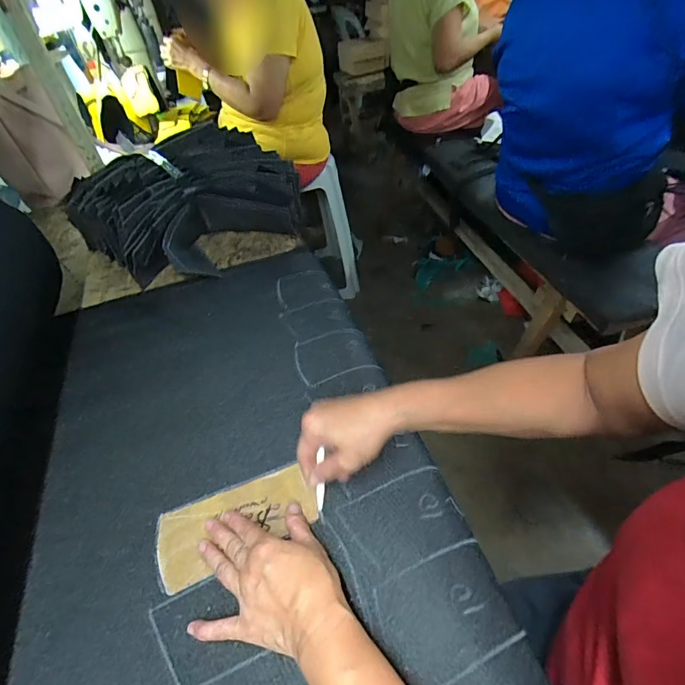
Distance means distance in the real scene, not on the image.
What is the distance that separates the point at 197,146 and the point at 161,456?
1.980 ft

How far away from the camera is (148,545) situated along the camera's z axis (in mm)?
385

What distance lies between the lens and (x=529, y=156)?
0.866 meters

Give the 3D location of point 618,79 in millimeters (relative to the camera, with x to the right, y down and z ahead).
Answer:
(509, -484, 734)

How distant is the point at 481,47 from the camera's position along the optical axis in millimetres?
1408

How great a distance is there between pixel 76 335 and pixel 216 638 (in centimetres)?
48.9

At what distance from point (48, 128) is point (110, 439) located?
793 millimetres

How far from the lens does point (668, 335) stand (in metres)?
0.254

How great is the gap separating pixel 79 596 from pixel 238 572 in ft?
0.491

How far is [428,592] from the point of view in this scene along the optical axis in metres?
0.327

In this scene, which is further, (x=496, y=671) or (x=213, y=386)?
(x=213, y=386)

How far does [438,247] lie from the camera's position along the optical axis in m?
1.979

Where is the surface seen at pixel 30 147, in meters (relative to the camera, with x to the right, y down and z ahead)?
(-0.672, -0.420, 0.858)

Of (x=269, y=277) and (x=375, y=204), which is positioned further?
(x=375, y=204)

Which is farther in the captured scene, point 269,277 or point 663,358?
point 269,277

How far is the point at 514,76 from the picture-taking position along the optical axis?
0.848 m

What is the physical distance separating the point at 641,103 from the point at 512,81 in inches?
9.93

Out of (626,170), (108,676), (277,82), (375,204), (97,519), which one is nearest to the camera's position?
(108,676)

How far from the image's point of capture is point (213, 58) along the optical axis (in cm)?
123.7

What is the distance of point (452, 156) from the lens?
1468mm

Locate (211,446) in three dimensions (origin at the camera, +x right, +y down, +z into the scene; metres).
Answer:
(-0.149, 0.118, 0.454)

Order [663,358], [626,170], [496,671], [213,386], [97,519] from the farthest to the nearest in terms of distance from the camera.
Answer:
[626,170], [213,386], [97,519], [496,671], [663,358]

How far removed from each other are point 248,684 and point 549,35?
1088 mm
